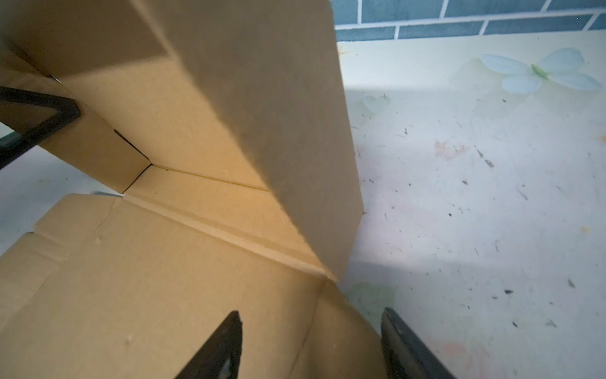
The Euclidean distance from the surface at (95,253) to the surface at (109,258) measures 23 mm.
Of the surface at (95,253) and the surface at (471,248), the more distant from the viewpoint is the surface at (95,253).
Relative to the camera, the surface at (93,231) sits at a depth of 221 mm.
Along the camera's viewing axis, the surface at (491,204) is 183 mm out.
